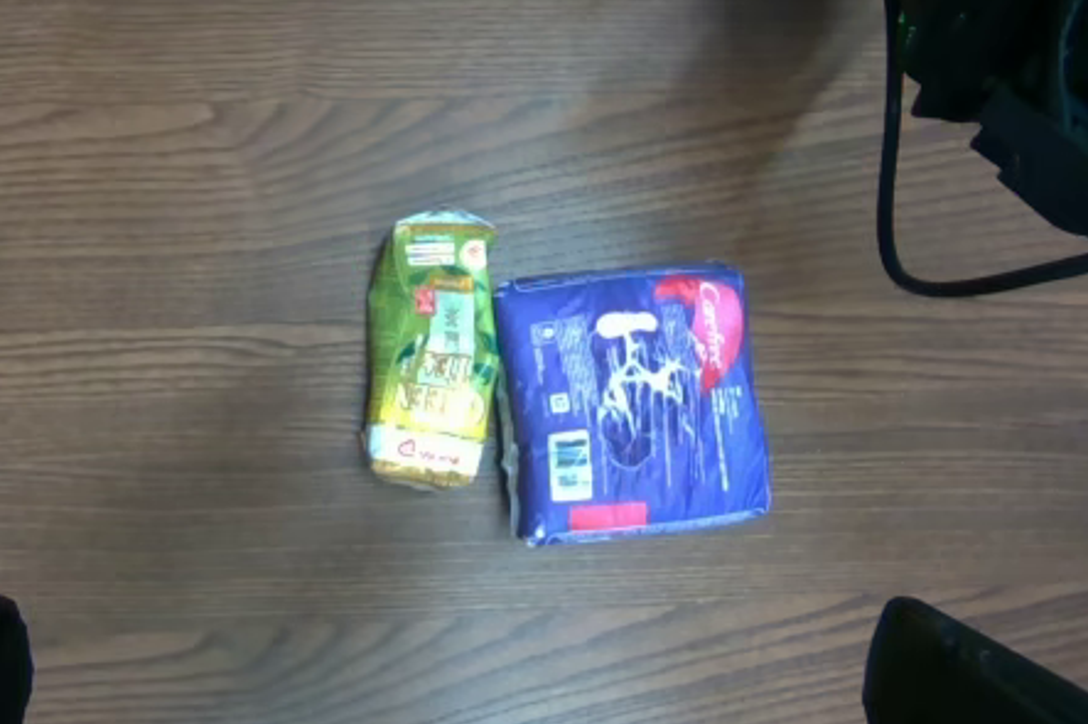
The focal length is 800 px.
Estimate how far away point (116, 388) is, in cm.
42.8
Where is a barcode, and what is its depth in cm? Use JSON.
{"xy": [568, 442], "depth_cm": 37.8}
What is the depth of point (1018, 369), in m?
0.450
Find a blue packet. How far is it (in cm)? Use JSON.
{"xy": [634, 460], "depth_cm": 37.7}
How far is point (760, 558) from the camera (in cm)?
43.9
